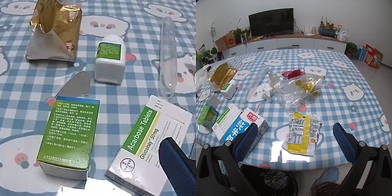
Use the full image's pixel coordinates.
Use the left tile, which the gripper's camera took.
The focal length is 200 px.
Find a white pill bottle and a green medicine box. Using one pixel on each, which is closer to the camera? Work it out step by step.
White pill bottle: pixel (110, 60), depth ≈ 25.3 cm
Green medicine box: pixel (69, 134), depth ≈ 18.1 cm
Depths: 18.1 < 25.3
Answer: green medicine box
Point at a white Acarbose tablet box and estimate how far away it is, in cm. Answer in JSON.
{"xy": [148, 151], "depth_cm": 19.5}
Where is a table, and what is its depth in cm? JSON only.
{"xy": [2, 82], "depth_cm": 28.8}
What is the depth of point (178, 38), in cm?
35.5
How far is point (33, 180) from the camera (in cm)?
19.9
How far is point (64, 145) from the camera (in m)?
0.17
